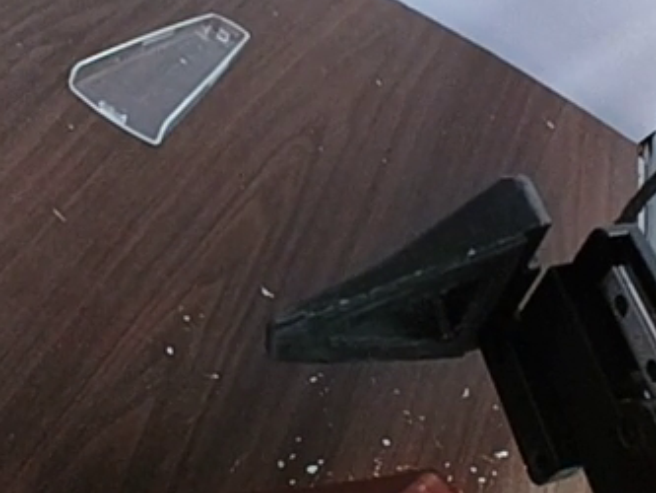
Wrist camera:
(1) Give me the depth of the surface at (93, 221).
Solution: about 352 mm
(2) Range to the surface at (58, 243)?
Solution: about 336 mm
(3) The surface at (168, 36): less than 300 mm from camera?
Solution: no
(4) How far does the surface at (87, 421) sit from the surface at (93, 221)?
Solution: about 116 mm
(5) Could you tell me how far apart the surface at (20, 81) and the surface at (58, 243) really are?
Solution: about 133 mm
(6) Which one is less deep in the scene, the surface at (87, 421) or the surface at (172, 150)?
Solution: the surface at (87, 421)
